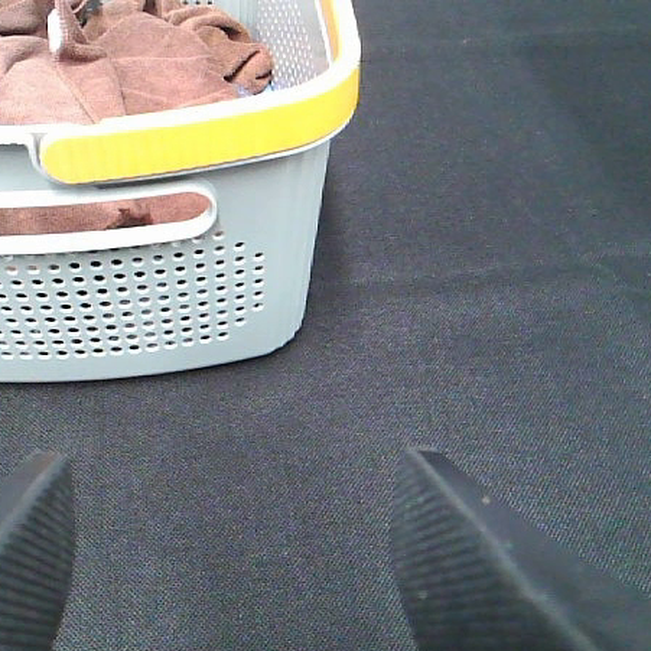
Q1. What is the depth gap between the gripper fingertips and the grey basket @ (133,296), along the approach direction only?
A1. approx. 25.0 centimeters

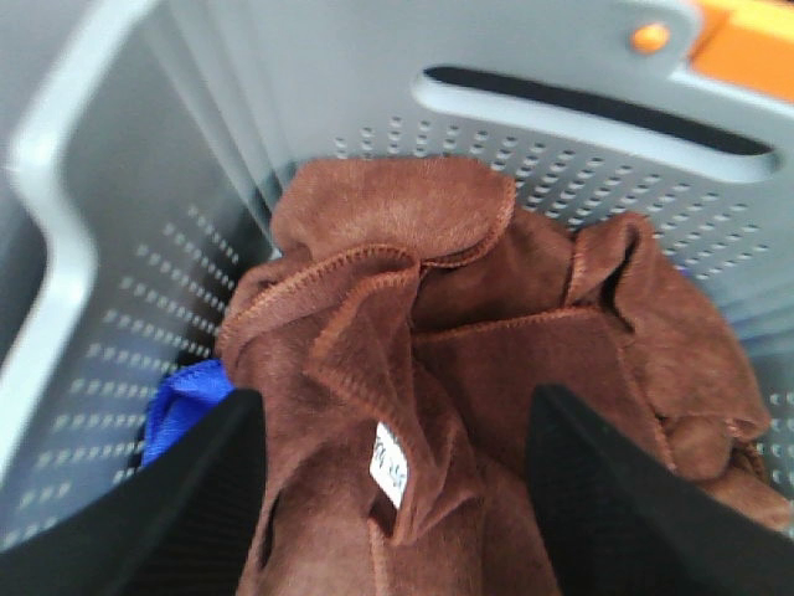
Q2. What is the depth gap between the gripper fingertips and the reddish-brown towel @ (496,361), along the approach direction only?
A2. approx. 11.1 centimeters

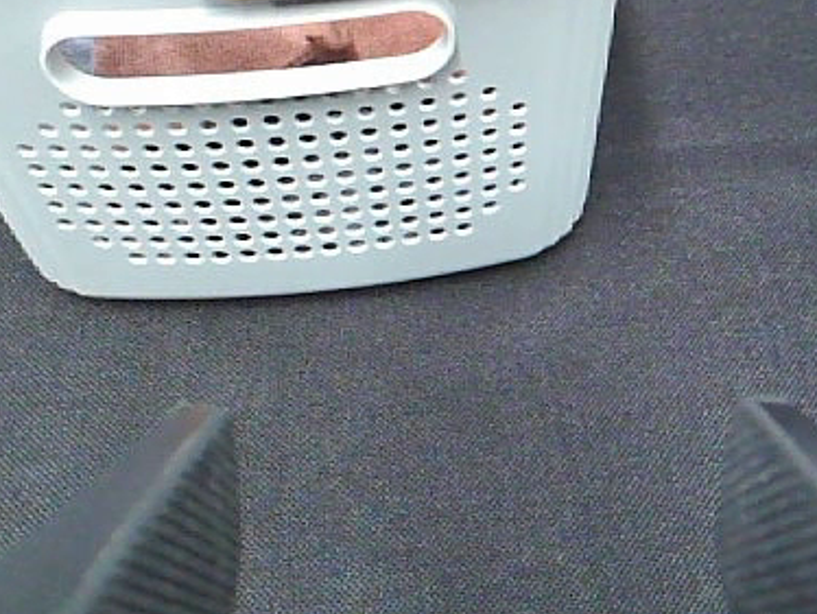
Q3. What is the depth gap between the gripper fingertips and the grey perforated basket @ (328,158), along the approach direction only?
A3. approx. 24.8 centimeters

